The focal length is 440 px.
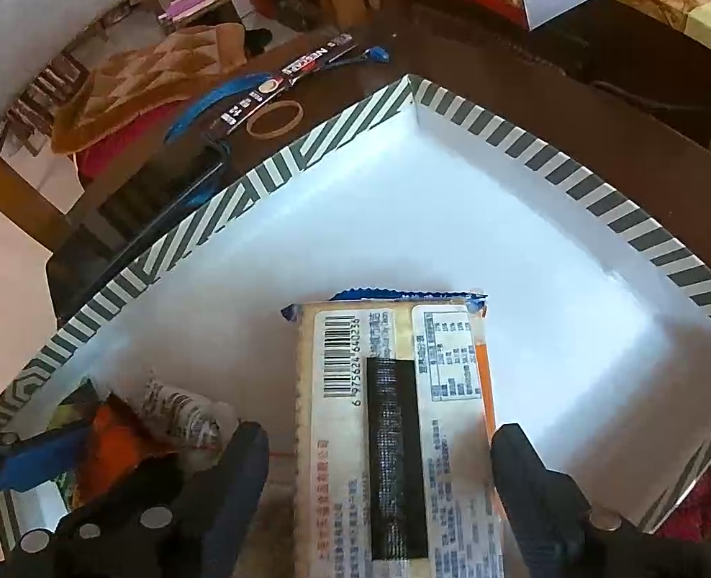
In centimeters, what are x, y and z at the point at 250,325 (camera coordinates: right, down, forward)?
(-5.1, 1.7, 20.9)

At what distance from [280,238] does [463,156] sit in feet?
0.349

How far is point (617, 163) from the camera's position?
207 millimetres

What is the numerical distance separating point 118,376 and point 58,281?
11.2cm

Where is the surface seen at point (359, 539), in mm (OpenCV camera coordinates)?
(0, 65, 102)

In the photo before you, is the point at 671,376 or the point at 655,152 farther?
the point at 655,152

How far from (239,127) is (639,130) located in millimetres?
269

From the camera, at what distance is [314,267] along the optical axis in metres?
0.216

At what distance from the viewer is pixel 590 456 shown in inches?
5.50

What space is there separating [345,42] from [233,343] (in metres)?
0.255

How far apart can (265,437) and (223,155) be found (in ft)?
0.715

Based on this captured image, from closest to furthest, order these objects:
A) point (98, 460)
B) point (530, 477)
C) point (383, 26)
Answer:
point (530, 477) → point (98, 460) → point (383, 26)

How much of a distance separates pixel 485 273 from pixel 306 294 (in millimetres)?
83

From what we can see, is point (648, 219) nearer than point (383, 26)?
Yes

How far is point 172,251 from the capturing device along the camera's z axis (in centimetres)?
21.3

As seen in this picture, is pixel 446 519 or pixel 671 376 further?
pixel 671 376

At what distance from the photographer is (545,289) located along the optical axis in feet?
0.586

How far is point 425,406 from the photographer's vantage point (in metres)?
0.124

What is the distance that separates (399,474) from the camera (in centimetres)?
11.2

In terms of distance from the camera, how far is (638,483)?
127 mm

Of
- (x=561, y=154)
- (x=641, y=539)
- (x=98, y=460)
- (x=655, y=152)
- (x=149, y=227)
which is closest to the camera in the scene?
(x=641, y=539)

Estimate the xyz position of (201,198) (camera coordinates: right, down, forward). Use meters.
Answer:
(-0.100, -0.060, 0.273)

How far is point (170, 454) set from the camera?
0.148m
